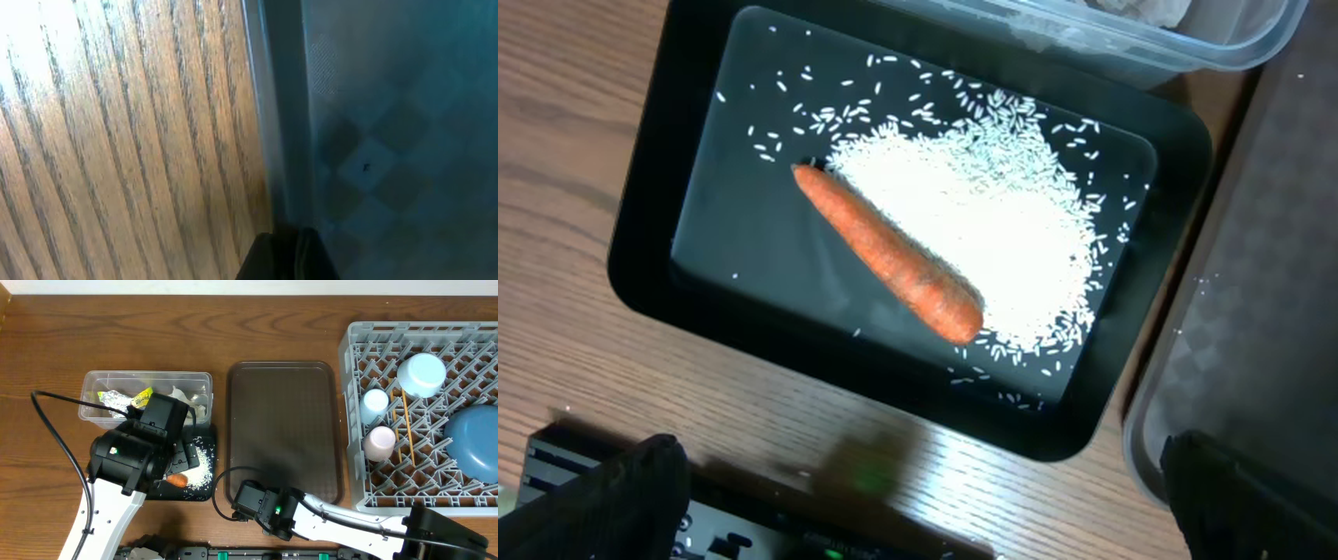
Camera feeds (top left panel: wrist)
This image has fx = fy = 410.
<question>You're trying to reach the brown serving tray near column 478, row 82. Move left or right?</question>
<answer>right</answer>
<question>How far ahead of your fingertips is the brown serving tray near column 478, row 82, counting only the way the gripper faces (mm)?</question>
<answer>25</answer>
